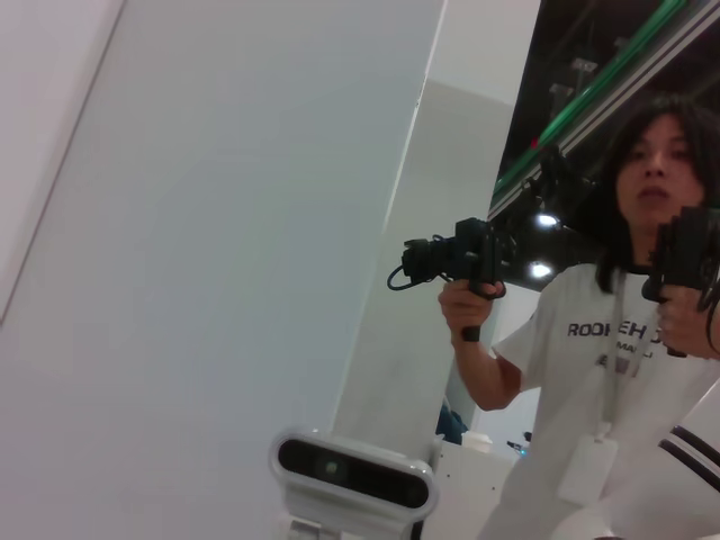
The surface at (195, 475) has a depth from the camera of 78.1 cm.
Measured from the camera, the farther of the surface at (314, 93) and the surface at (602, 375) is the surface at (602, 375).
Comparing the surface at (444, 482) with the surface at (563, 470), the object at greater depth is the surface at (444, 482).
